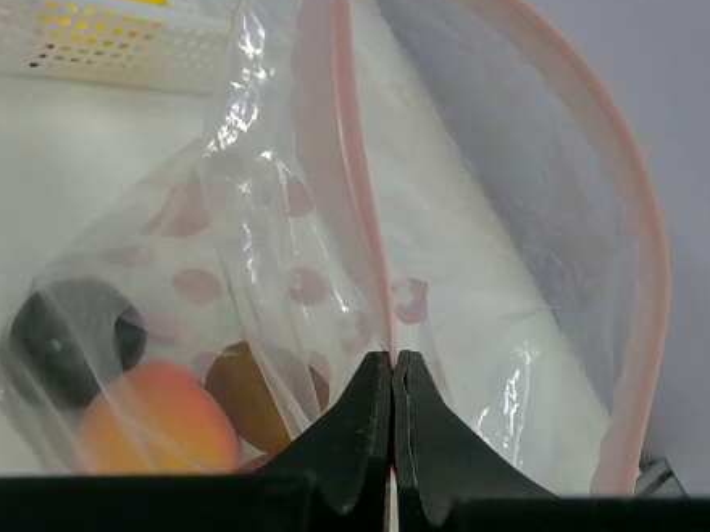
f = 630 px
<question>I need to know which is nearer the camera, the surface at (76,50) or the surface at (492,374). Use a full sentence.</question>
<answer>Out of the surface at (76,50) and the surface at (492,374), closest to the camera is the surface at (76,50).</answer>
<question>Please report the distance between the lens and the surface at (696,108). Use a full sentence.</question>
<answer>From the lens, the surface at (696,108) is about 59.0 cm away.</answer>
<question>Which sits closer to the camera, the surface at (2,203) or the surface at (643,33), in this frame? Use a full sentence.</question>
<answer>Out of the surface at (2,203) and the surface at (643,33), closest to the camera is the surface at (2,203).</answer>
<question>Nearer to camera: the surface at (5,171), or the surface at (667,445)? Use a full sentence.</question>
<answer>Of the surface at (5,171) and the surface at (667,445), the lower depth value goes to the surface at (5,171).</answer>
